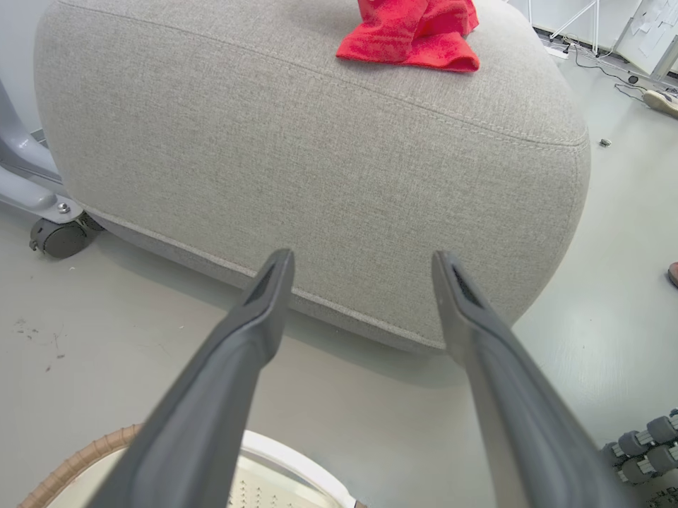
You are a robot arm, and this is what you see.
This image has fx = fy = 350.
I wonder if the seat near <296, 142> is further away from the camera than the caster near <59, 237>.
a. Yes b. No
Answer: b.
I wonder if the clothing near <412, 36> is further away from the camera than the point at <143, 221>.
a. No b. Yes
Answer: a.
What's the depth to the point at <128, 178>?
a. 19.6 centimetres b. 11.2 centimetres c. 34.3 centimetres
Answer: c.
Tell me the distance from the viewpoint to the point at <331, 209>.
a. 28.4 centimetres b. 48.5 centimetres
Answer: a.
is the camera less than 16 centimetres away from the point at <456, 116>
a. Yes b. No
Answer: b.
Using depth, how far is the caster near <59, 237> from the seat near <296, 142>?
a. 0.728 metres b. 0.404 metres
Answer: b.
